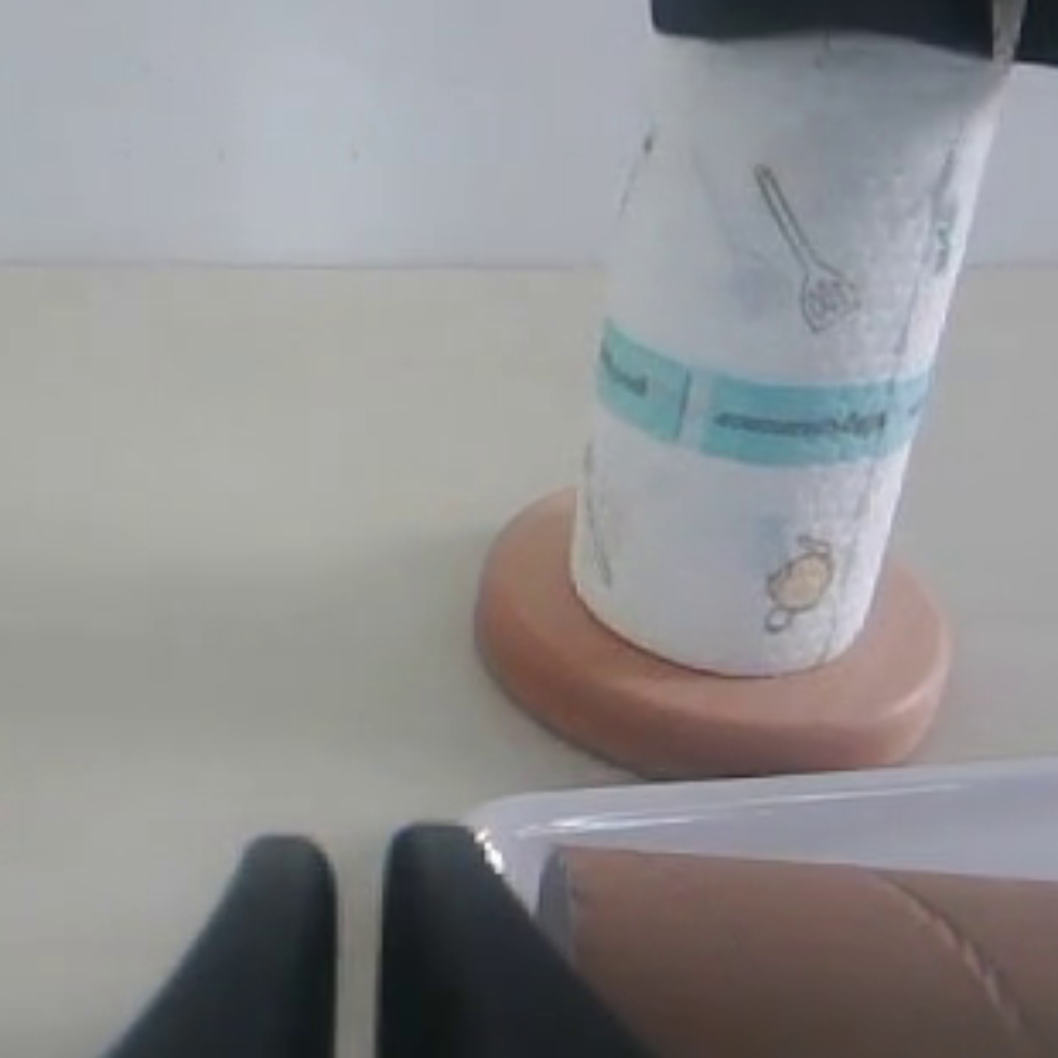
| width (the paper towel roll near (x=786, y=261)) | 7.5 cm |
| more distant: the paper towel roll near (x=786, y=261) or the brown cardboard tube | the paper towel roll |
